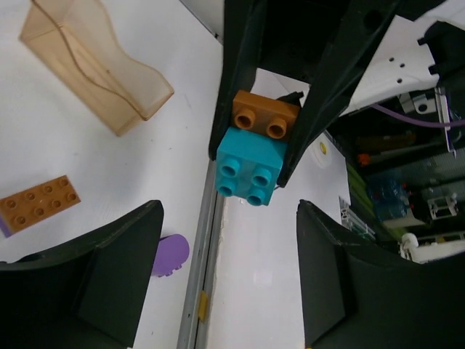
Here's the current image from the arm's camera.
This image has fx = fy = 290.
### Someone named the side of the orange-brown brick at pixel (41, 201) that the teal studded plastic brick at pixel (249, 158) is on and got it wrong. Which side did they name, left or right?
left

### Explaining to a person looking back at the camera: is the orange-brown brick at pixel (41, 201) on their right or left relative to the teal studded plastic brick at pixel (249, 158)?
right

### For which would a laser rangefinder at the camera measure a shorter light flight time: the orange-brown brick at pixel (41, 201) or the teal studded plastic brick at pixel (249, 158)?
the teal studded plastic brick

